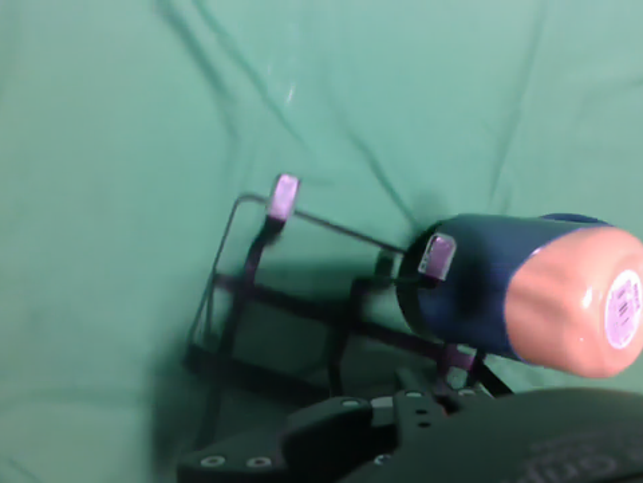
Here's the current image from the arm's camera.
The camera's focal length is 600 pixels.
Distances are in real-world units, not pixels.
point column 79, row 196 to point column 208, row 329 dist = 12 cm
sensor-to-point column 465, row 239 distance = 36 cm
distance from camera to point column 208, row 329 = 42 cm
